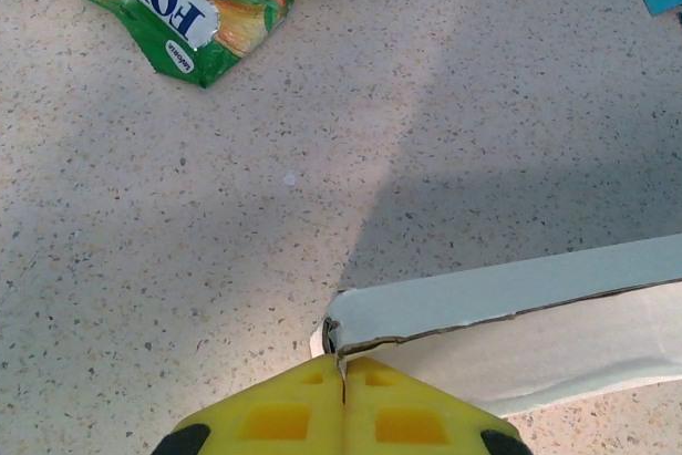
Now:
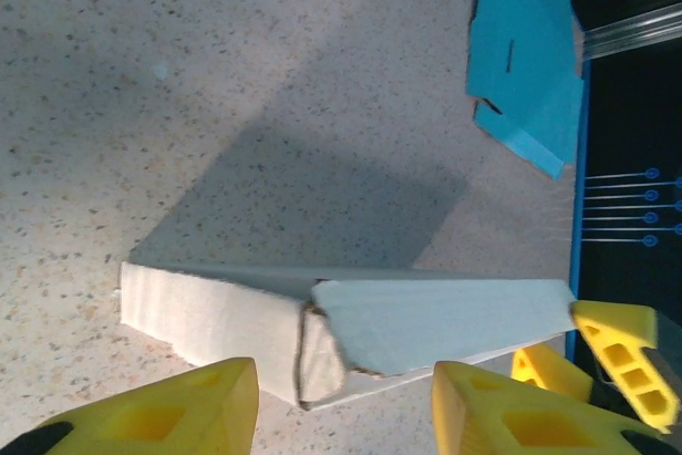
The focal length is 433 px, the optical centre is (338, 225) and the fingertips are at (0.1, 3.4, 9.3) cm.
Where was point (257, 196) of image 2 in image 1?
[416, 243]
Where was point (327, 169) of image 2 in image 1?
[487, 186]
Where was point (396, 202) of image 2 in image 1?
[606, 180]
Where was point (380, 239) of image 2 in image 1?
[603, 231]
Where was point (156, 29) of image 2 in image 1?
[276, 151]
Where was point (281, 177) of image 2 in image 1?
[436, 215]
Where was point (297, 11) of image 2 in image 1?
[389, 68]
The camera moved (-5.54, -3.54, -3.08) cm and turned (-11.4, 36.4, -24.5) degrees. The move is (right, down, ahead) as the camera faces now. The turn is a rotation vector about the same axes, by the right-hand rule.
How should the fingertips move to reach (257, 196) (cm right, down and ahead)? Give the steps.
Match in image 1: (416, 243)
Lens distortion: small
Corrected for the turn = (416, 243) rotated by (11.4, -36.4, 24.5) degrees = (137, 123)
Shift in x = 137 - 257 = -120 px
Pixels from centre = 137 - 338 = -201 px
Depth = (focal length * move right - pixels from centre * move ahead) / shift = (433 * (-5.54) - (-201) * (-3.08)) / (-120) = (-2398.82 - 619.08) / (-120) = -3017.9 / (-120) = 25.1 cm
Right of the camera = (x - centre x) * depth / focal length = (257 - 338) * 25.1 / 433 = -4.7 cm
Down from the camera = (y - centre y) * depth / focal length = (196 - 225) * 25.1 / 433 = -1.7 cm
From the fingertips = (right, down, depth) - fingertips = (-4.7, -1.7, 25.1) - (0.1, 3.4, 9.3) = (-4.8, -5.1, 15.8) cm
Between the fingers? no
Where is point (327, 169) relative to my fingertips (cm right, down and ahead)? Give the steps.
Match in image 1: (487, 186)
Lens distortion: small
Corrected for the turn = (487, 186) rotated by (11.4, -36.4, 24.5) degrees = (233, 105)
Shift in x = 233 - 327 = -94 px
Pixels from centre = 233 - 338 = -105 px
Depth = (focal length * move right - pixels from centre * move ahead) / shift = (433 * (-5.54) - (-105) * (-3.08)) / (-94) = (-2398.82 - 323.4) / (-94) = -2722.22 / (-94) = 29.0 cm
Right of the camera = (x - centre x) * depth / focal length = (327 - 338) * 29.0 / 433 = -0.7 cm
Down from the camera = (y - centre y) * depth / focal length = (169 - 225) * 29.0 / 433 = -3.8 cm
From the fingertips = (right, down, depth) - fingertips = (-0.7, -3.8, 29.0) - (0.1, 3.4, 9.3) = (-0.8, -7.2, 19.7) cm
Between the fingers? no
